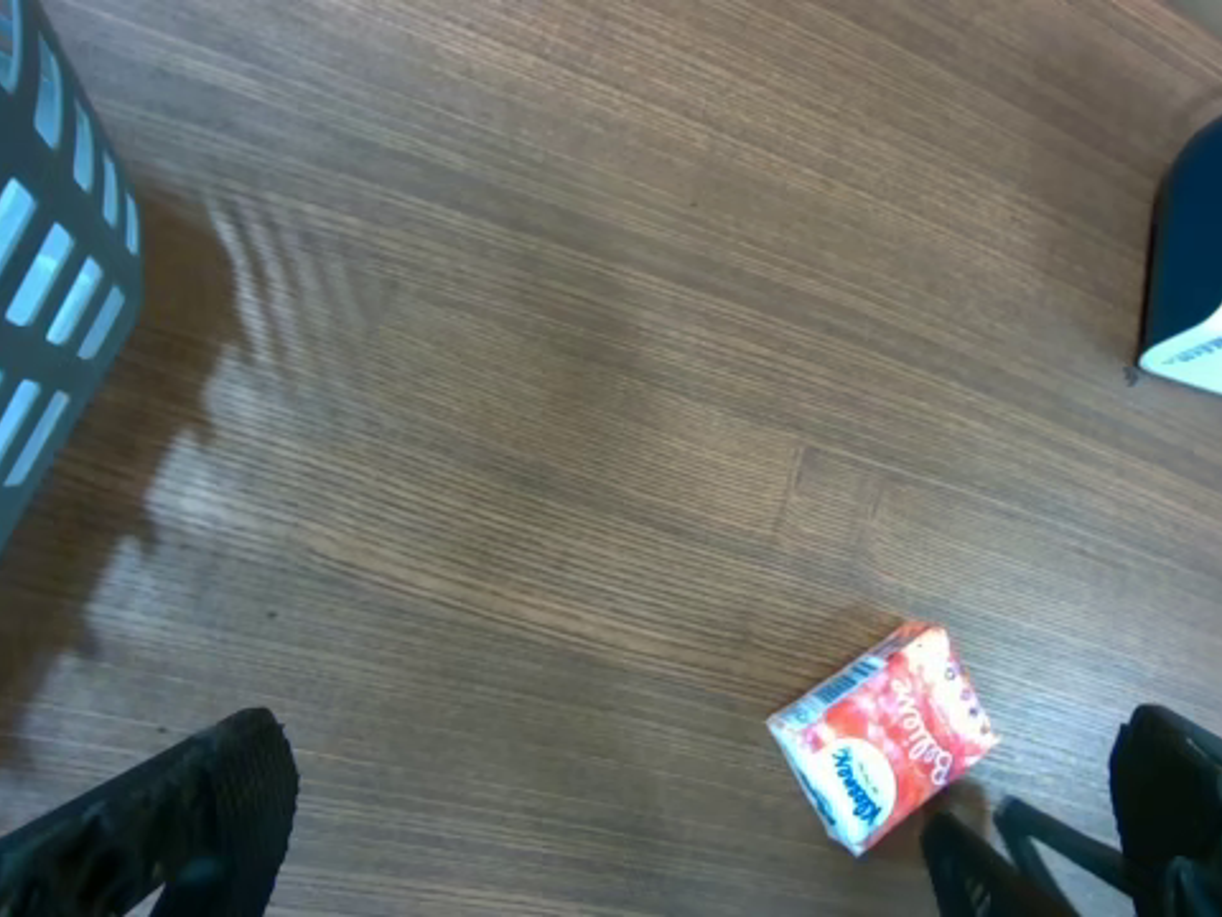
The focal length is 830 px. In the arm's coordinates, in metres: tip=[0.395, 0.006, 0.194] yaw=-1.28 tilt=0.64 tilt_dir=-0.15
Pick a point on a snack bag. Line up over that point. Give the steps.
Snack bag: pixel (884, 734)
Going straight down, the gripper lands at: (527, 620)
Offset right in the picture ≈ 0.131 m
Offset up in the picture ≈ -0.043 m
Picture right, in the arm's axes = (cos(yaw), sin(yaw)) = (cos(-1.28), sin(-1.28)) = (0.287, -0.958)
Picture up, in the arm's axes = (-sin(yaw), cos(yaw)) = (0.958, 0.287)
Move = offset right · picture right + offset up · picture up = 0.131 · (0.287, -0.958) + (-0.043) · (0.958, 0.287) = (-0.004, -0.138) m
New position = tip + move = (0.395, 0.006) + (-0.004, -0.138) = (0.391, -0.132) m
Distance to move = √((-0.004)² + (-0.138)²) = 0.138 m
Already lined up (within 0.02 m)? 0.138 ≥ 0.02, so no
